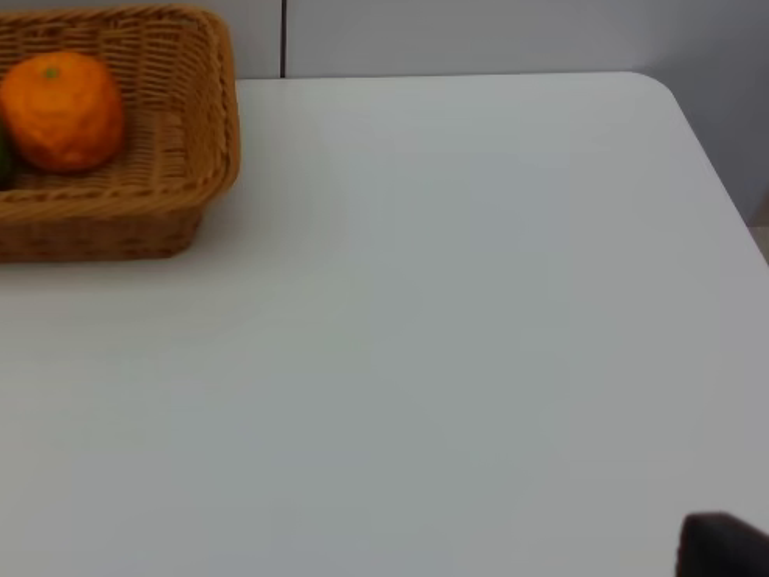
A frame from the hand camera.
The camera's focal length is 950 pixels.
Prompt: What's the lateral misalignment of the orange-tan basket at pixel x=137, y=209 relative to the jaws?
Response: 6.0 cm left

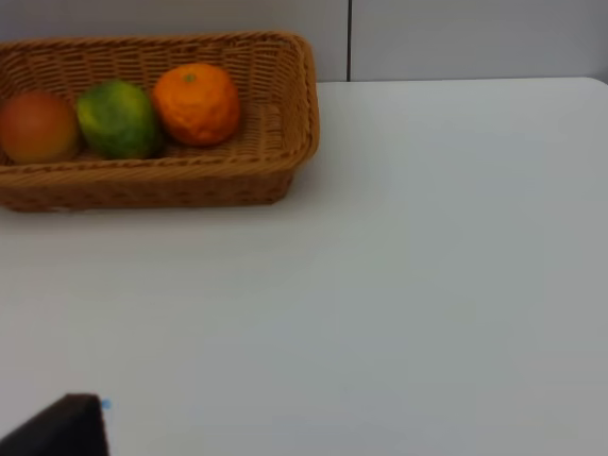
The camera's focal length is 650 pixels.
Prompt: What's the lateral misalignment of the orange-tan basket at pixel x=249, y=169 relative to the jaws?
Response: 6.0 cm left

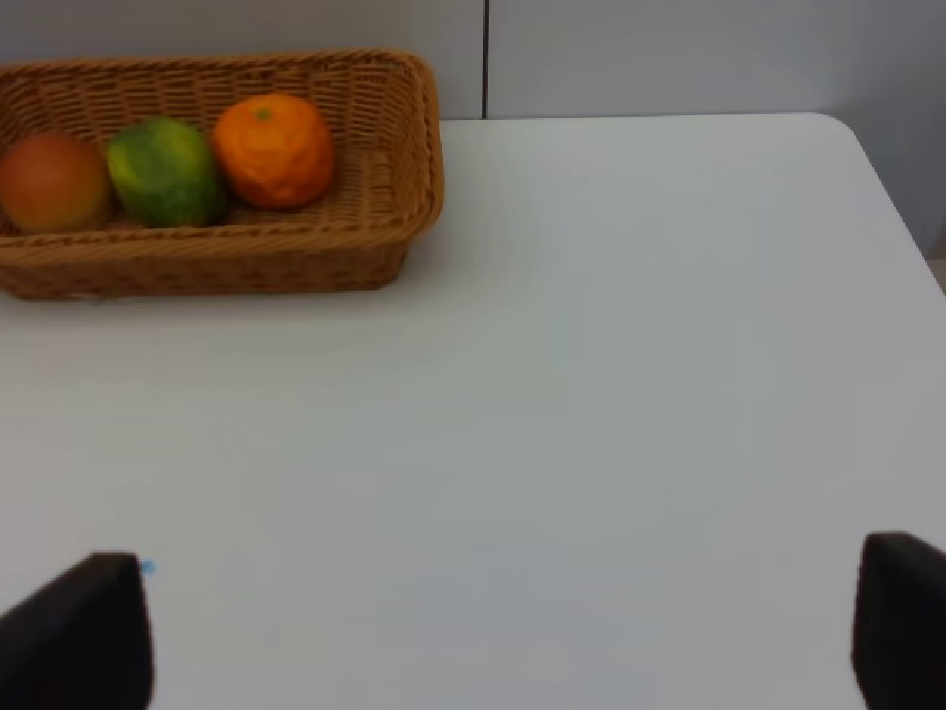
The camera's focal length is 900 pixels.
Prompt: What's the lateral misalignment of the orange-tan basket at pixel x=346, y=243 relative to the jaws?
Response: 6.0 cm left

